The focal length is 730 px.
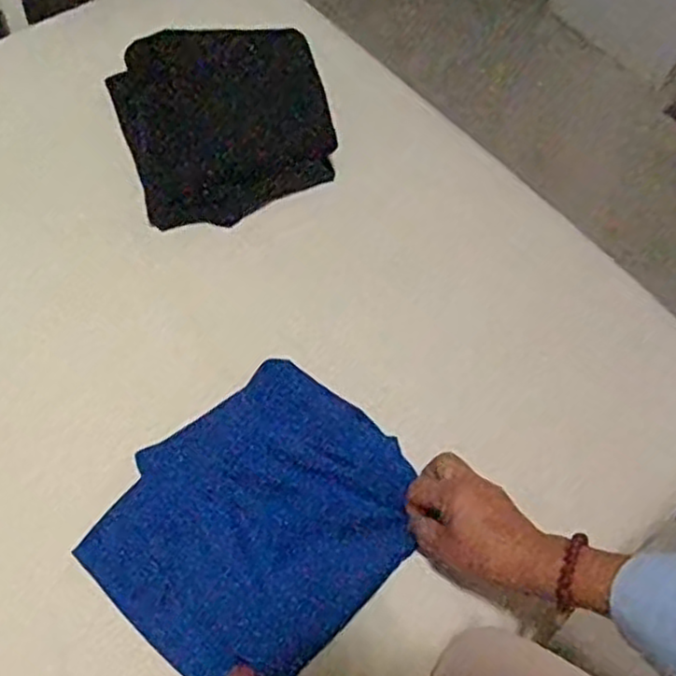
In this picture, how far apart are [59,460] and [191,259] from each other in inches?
10.58

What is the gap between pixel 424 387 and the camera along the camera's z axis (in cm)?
91.2

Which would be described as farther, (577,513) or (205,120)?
(577,513)

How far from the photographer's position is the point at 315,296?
872mm

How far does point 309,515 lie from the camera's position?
603 mm

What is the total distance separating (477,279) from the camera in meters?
0.874

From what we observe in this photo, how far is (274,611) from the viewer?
1.869 feet

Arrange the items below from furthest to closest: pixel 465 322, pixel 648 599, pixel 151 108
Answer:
pixel 465 322 → pixel 151 108 → pixel 648 599

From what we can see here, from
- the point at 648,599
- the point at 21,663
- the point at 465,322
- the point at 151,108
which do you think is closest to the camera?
the point at 648,599

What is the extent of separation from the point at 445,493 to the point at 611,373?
1.255 ft

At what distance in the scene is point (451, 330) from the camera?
2.944 feet

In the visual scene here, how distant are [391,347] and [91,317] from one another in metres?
0.362

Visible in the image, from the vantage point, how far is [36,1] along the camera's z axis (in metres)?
1.230

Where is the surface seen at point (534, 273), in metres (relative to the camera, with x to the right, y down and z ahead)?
(0.218, -0.071, 0.866)

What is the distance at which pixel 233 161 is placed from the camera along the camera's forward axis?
2.670 feet

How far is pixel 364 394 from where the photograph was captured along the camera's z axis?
90.9cm

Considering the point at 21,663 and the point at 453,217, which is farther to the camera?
the point at 453,217

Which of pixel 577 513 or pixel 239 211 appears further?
pixel 577 513

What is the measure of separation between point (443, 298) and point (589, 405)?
21.1 centimetres

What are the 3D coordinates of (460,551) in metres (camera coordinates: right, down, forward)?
(0.092, 0.162, 0.557)

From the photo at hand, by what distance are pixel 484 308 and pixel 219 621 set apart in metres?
0.491

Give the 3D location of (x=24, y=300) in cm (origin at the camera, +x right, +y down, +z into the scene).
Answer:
(-32.4, -3.9, 73.0)

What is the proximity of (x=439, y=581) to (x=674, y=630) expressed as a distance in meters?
0.198
